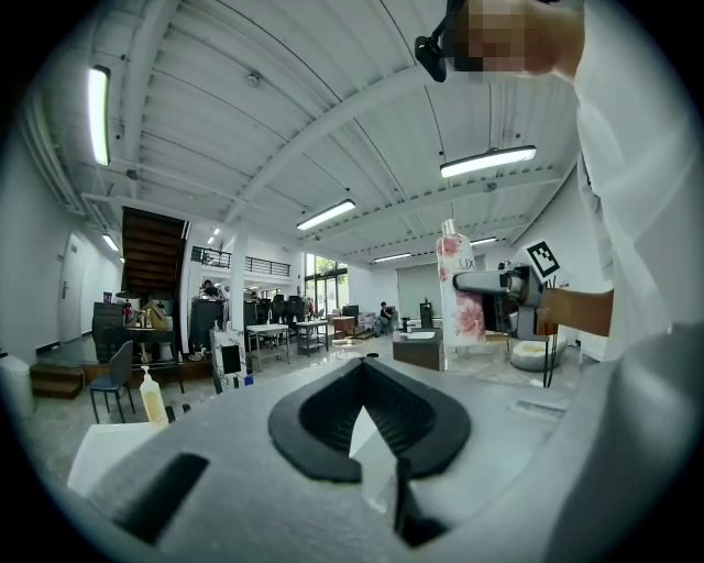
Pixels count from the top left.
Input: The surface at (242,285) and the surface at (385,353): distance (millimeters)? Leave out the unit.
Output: 3367
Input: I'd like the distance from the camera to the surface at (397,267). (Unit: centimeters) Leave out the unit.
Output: 567.3
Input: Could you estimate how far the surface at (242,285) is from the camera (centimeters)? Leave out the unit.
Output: 280.9
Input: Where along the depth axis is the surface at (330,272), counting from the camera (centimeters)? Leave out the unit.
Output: 572.8
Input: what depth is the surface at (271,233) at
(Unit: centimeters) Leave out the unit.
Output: 345.2
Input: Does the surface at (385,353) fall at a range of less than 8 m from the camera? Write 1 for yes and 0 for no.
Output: 1
